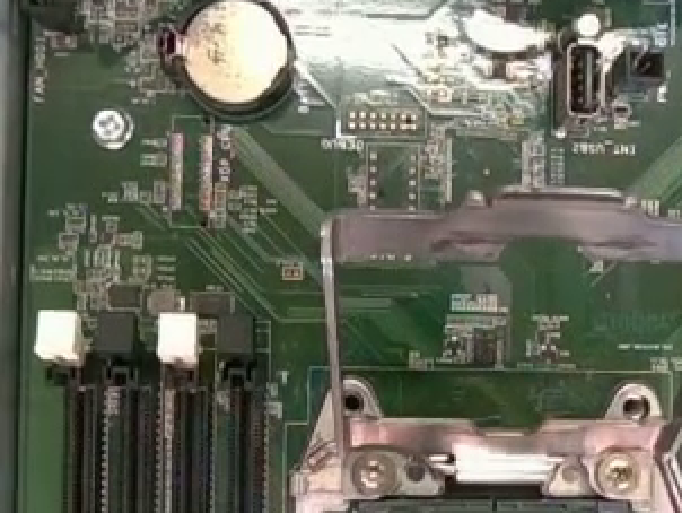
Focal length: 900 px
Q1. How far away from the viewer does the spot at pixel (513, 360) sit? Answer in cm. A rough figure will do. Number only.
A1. 17

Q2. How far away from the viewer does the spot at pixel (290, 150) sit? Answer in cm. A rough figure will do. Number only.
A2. 18

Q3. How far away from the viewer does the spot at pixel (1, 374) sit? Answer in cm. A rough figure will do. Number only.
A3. 17

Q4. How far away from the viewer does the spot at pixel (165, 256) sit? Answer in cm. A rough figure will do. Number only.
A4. 18

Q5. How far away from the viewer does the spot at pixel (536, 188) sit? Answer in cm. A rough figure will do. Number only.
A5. 18

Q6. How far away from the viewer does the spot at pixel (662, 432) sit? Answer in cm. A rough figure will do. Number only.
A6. 17

